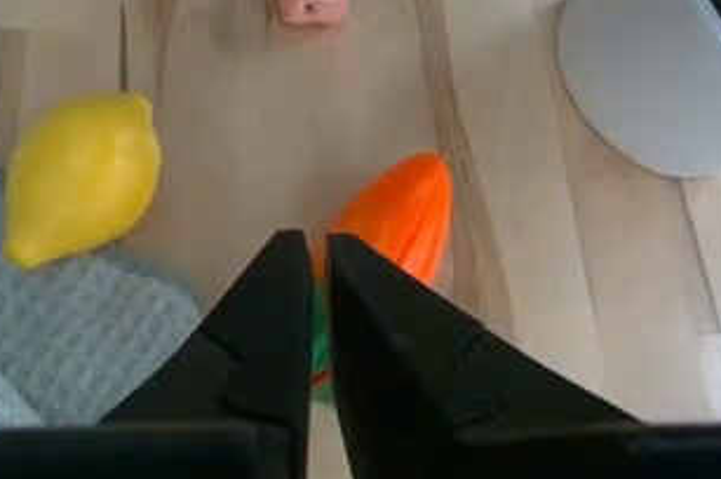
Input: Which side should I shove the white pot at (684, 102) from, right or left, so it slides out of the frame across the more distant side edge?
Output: right
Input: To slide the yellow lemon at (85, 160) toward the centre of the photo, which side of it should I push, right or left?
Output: left
